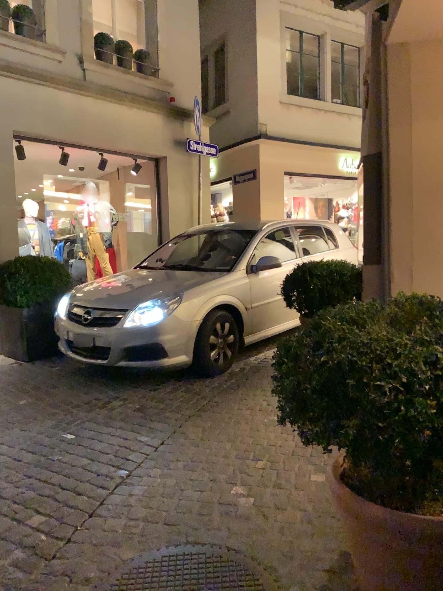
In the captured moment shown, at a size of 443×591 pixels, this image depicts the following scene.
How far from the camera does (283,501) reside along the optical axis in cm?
235

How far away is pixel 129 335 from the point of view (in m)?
4.18

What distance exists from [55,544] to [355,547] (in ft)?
4.22

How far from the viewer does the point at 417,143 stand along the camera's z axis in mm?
4082

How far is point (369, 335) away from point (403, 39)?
12.1 ft

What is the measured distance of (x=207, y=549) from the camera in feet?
6.64

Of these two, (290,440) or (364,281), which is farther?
(364,281)

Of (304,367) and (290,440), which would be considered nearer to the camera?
(304,367)

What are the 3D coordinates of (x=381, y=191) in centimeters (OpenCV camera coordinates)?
(141, -86, 432)

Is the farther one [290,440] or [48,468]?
[290,440]

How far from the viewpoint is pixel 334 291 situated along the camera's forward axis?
4.31m

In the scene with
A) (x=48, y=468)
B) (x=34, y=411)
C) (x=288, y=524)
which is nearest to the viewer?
(x=288, y=524)

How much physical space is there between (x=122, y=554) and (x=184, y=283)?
279 cm

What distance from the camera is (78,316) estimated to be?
14.9 ft

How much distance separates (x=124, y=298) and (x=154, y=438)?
63.7 inches

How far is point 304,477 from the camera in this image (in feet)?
8.43

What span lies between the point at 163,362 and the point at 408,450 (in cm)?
307

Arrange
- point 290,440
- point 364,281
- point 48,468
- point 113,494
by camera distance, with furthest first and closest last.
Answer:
point 364,281
point 290,440
point 48,468
point 113,494

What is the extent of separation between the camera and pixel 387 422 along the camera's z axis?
51.7 inches

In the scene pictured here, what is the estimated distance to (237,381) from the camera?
4.32m

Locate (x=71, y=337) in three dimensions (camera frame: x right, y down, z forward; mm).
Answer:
(-1392, 449, 4574)

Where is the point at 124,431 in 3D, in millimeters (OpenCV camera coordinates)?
(-641, 953, 3270)

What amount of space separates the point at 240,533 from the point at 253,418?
1.34 m
